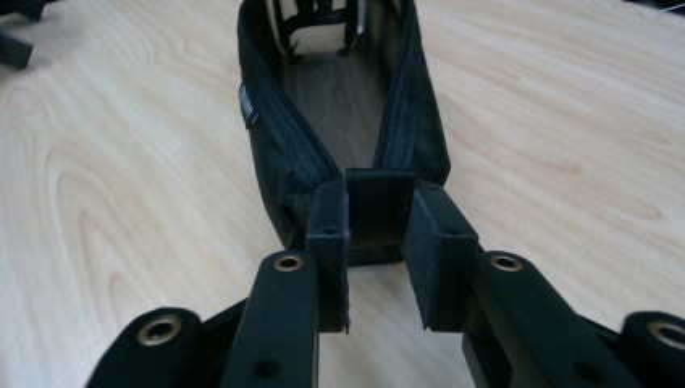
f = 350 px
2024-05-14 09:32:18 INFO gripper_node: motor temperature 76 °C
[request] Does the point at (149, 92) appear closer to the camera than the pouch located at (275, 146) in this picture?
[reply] no
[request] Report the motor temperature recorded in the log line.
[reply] The logged motor temperature is 76 °C.
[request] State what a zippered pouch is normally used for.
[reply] Holding and carrying small items.
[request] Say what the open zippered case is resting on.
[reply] A light wood-grain surface.
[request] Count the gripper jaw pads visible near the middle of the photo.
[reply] There are two gripper jaw pads.
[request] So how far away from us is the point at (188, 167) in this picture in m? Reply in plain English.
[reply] Roughly 0.209 m from the viewpoint.
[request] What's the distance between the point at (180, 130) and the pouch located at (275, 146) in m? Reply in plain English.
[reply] Best guess: 0.137 m.
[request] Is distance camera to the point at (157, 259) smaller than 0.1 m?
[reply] no
